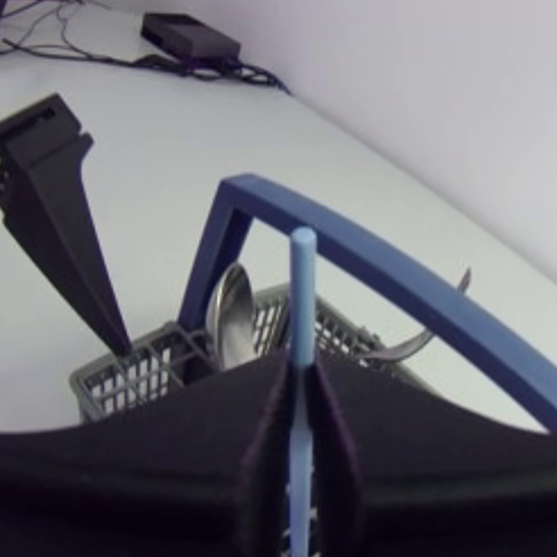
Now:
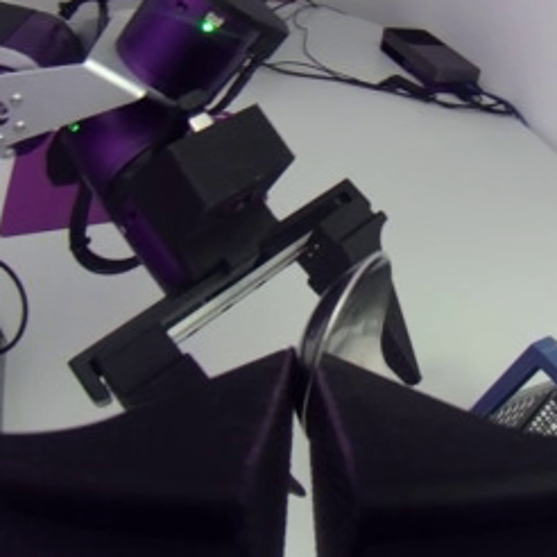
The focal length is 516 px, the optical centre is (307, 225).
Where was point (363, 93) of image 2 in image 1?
[117, 71]
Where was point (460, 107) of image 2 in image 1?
[219, 79]
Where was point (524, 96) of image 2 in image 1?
[287, 68]
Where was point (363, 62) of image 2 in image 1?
[121, 45]
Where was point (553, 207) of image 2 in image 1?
[316, 161]
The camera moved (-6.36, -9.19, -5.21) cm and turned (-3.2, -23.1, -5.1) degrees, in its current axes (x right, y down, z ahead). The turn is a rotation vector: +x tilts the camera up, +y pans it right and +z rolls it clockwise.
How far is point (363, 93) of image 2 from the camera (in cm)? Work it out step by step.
Same point in image 1: (117, 71)
Lens distortion: too large to triangulate
Depth ≈ 95.2 cm
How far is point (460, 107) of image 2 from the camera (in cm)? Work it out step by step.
Same point in image 1: (219, 79)
Lens distortion: too large to triangulate
Depth ≈ 95.7 cm
